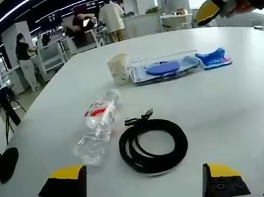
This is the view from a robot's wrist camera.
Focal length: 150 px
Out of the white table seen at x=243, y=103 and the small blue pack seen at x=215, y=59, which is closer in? The white table.
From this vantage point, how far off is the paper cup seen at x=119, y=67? Approximately 39.5cm.
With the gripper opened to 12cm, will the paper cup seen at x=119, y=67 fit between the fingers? Yes.
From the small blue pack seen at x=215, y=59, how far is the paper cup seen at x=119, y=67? About 32.3cm, straight-line.
